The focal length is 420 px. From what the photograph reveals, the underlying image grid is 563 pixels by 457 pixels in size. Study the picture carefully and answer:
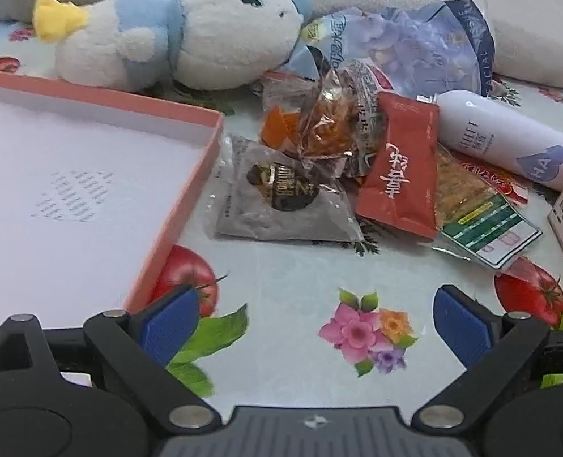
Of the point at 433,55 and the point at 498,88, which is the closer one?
the point at 433,55

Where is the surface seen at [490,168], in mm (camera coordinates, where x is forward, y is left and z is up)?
(370, -201, 56)

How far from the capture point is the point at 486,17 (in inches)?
14.92

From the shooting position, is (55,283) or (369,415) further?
(55,283)

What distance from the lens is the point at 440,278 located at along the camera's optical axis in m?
0.277

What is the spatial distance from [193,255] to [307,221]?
0.252 ft

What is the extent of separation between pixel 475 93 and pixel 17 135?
1.430 ft

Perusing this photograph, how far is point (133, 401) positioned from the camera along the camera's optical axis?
0.230ft

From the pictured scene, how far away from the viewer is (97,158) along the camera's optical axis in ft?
1.002

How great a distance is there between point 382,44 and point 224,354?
33.3cm

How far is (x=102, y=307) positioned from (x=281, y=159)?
14.9 centimetres

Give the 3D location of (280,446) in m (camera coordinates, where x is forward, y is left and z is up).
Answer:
(0.056, 0.001, -0.032)

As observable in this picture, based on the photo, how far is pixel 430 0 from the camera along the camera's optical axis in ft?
1.552

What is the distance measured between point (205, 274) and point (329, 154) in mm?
120

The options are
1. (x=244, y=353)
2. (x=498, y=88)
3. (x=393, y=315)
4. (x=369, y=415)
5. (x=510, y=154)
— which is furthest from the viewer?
(x=498, y=88)

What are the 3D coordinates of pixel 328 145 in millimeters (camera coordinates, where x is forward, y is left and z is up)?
(289, -32, 57)

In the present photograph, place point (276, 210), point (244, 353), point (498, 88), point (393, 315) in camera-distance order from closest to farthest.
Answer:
point (244, 353)
point (393, 315)
point (276, 210)
point (498, 88)

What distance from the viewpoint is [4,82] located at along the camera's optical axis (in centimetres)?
32.6

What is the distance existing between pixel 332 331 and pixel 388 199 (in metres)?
0.107

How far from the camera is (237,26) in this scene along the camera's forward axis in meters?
0.323

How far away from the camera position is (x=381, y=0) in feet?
1.501

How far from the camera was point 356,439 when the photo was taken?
0.056 m

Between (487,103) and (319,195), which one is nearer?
(319,195)
